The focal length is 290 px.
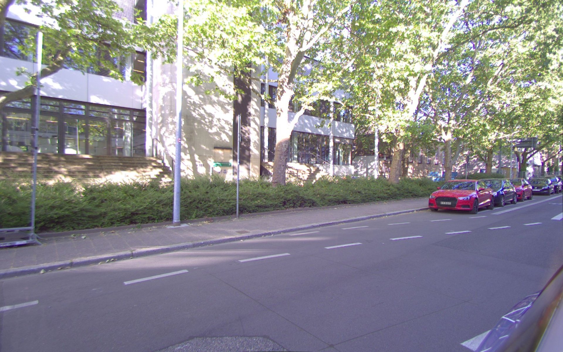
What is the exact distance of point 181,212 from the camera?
844 cm

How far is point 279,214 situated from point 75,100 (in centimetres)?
1517

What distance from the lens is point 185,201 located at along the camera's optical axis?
8992 millimetres

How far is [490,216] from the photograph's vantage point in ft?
35.8

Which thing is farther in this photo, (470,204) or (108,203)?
(470,204)

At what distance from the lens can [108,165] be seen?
45.6ft

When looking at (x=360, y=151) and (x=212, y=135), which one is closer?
(x=212, y=135)

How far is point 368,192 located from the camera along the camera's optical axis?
14.3m

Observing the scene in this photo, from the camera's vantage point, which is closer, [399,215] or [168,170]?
[399,215]

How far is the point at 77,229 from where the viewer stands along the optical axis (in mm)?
6748

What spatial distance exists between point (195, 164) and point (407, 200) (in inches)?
477

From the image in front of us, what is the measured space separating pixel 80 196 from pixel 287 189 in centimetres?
672

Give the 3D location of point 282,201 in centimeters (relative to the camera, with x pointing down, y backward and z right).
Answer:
(104, -1088, 19)

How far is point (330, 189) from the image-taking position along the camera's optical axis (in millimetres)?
13073

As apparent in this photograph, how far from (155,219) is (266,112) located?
582 inches

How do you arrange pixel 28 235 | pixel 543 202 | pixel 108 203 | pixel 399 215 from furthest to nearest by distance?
pixel 543 202
pixel 399 215
pixel 108 203
pixel 28 235

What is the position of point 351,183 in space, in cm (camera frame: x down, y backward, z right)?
(54, -1496, 377)

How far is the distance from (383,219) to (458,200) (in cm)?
415

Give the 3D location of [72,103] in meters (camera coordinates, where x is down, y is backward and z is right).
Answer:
(-4.77, -20.87, -14.69)

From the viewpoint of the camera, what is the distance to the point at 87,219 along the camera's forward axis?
6999mm

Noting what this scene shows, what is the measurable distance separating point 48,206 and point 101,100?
45.3ft

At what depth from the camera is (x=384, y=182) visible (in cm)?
1745

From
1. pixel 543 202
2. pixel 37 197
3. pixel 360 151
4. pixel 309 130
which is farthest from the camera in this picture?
pixel 360 151
